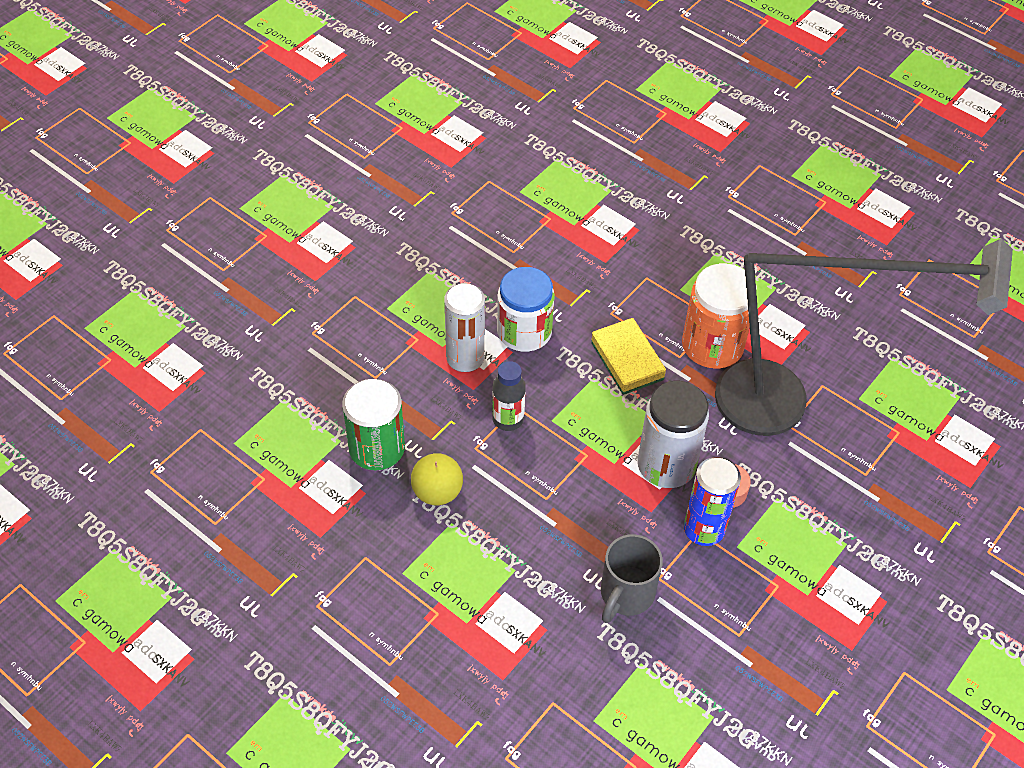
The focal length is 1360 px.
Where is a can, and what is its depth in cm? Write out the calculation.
Pixel: (374, 424)
Endpoints: (368, 379), (380, 469)
Size in pixels = √((380 - 368)² + (469 - 379)²) = 91 px
Real size ≈ 12.3 cm
Distance from the camera = focal length · real size / size in pixels = 1360 · 12.3 / 91 = 183.8 cm
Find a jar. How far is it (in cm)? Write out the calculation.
Pixel: (673, 434)
Endpoints: (643, 427), (702, 441)
Size in pixels = √((702 - 643)² + (441 - 427)²) = 61 px
Real size ≈ 7.5 cm
Distance from the camera = focal length · real size / size in pixels = 1360 · 7.5 / 61 = 167.2 cm
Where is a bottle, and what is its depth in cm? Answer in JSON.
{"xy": [508, 397], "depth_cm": 174.9}
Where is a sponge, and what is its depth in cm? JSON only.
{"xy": [628, 356], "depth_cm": 185.6}
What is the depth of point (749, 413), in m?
1.813
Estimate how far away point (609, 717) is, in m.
1.580
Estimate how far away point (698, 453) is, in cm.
172.1
